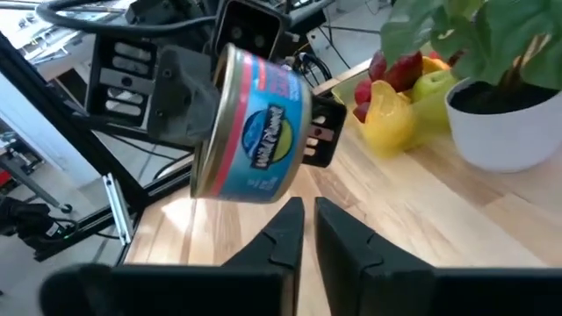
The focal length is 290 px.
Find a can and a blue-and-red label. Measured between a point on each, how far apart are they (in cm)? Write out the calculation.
Can: at (248, 158), depth: about 13.0 cm
Blue-and-red label: at (262, 144), depth: about 13.0 cm
Offset across the image: about 0.9 cm
Depth offset = 13.0 - 13.0 = 0.0 cm
Distance = sqrt(offset across the image^2 + depth offset^2) = sqrt(0.9^2 + 0.0^2) = 0.9 cm
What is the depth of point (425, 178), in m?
0.348
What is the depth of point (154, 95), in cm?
17.5
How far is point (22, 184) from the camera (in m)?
3.488
